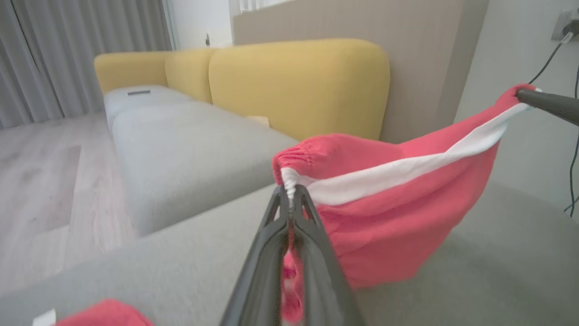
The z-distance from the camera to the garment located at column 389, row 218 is 0.145 metres.
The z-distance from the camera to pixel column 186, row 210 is 0.547 metres.
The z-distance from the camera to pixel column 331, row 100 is 0.726 metres.
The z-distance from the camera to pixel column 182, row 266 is 0.292 metres.
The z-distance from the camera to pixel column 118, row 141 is 0.921 metres.
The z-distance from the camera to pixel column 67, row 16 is 2.299 metres.
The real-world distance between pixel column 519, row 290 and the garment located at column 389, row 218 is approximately 0.288 metres.
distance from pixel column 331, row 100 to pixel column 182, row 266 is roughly 0.632 metres
